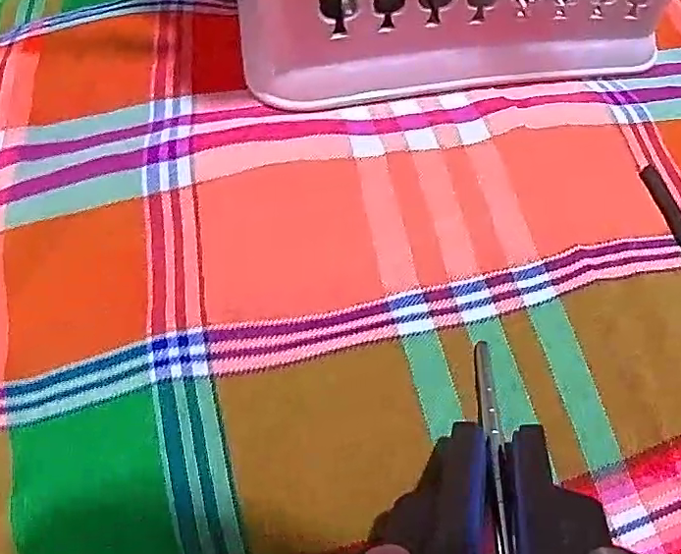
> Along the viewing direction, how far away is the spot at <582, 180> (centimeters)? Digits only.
15.7
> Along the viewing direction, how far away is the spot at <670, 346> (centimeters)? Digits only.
13.1
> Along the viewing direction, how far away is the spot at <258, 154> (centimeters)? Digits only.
16.2
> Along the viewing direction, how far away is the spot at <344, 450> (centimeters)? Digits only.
12.3
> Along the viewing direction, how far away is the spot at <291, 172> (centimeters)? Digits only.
15.9
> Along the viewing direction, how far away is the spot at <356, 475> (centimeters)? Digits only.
12.0
